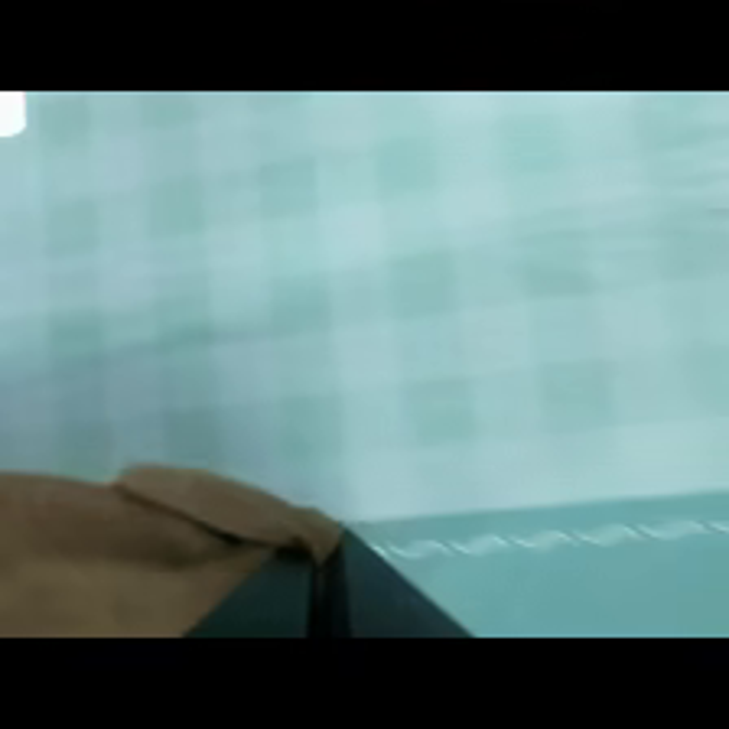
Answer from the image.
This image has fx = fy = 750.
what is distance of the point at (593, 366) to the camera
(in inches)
17.4 inches
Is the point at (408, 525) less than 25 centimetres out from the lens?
No
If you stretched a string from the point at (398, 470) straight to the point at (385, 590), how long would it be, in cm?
30.9 centimetres
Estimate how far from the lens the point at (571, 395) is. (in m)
0.443 metres
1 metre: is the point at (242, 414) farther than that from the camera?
No
